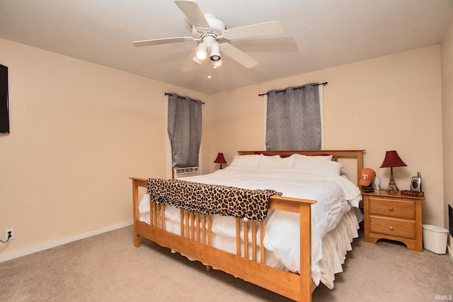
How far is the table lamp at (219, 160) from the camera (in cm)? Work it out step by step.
Endpoints: (217, 153), (226, 163)
Physical span ≈ 26.3 cm
Apparent span = √((226 - 217)² + (163 - 153)²) = 13 px
Focal length ≈ 220 px
Distance = focal length · physical span / apparent span = 220 · 26.3 / 13 = 445.1 cm
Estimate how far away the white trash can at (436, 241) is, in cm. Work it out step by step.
Endpoints: (435, 225), (435, 253)
Physical span ≈ 28.3 cm
Apparent span = 253 - 225 = 28 px
Distance = focal length · physical span / apparent span = 220 · 28.3 / 28 = 222.4 cm
